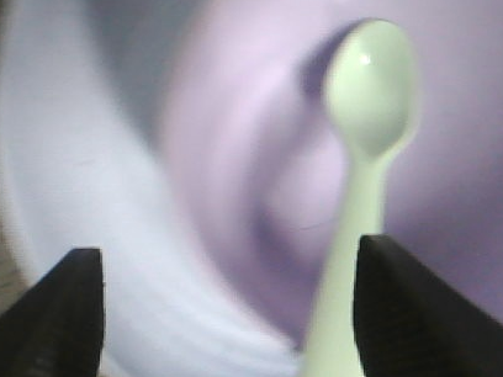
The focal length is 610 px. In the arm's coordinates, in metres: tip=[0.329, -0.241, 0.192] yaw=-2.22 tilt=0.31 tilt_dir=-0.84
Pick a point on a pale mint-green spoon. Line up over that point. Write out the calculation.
Pale mint-green spoon: pixel (370, 93)
Spot straight below the gripper: (210, 207)
Offset right in the picture ≈ 0.056 m
Offset up in the picture ≈ 0.037 m
Picture right, in the arm's axes = (cos(yaw), sin(yaw)) = (cos(-2.22), sin(-2.22)) = (-0.605, -0.797)
Picture up, in the arm's axes = (-sin(yaw), cos(yaw)) = (0.797, -0.605)
Move = offset right · picture right + offset up · picture up = 0.056 · (-0.605, -0.797) + 0.037 · (0.797, -0.605) = (-0.004, -0.067) m
New position = tip + move = (0.329, -0.241) + (-0.004, -0.067) = (0.325, -0.308) m
Length of the move = √((-0.004)² + (-0.067)²) = 0.067 m
Lined up to begin with (within 0.02 m)? 0.067 ≥ 0.02, so no
